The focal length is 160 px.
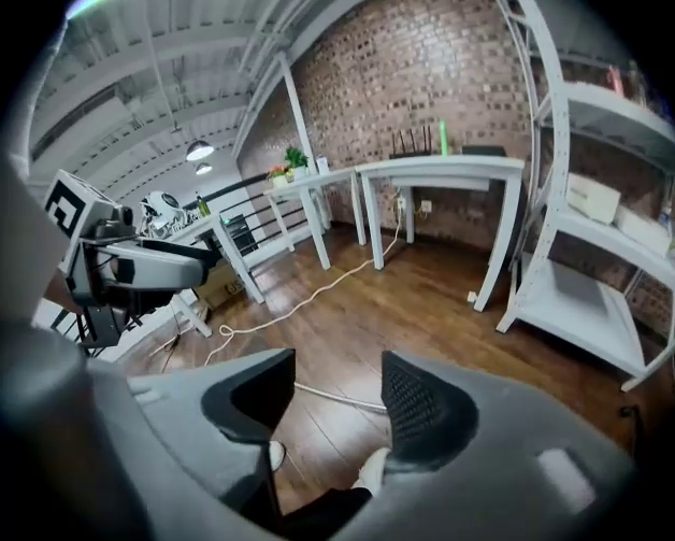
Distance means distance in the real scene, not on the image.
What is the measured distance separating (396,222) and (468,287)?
3.126 feet

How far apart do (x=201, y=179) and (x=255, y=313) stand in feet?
19.221

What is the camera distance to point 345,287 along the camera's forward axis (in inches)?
45.97

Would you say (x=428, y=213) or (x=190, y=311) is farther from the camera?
(x=428, y=213)

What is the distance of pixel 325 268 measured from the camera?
1.424 meters

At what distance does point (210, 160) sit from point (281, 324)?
6.235 metres

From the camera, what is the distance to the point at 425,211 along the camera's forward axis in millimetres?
1252

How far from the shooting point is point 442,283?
3.175 ft

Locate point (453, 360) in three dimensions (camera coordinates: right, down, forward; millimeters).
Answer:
(513, 402, 572)

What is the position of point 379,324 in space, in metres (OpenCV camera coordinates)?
(0.232, 0.295, 0.845)

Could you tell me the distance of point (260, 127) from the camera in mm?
2475

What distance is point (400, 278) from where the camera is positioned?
1.118m

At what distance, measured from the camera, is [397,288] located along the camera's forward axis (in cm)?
104.0

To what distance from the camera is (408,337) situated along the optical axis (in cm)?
73.7

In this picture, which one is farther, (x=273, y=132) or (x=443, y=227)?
(x=273, y=132)

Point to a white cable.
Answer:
(334,399)

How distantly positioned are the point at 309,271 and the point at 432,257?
1.087 metres
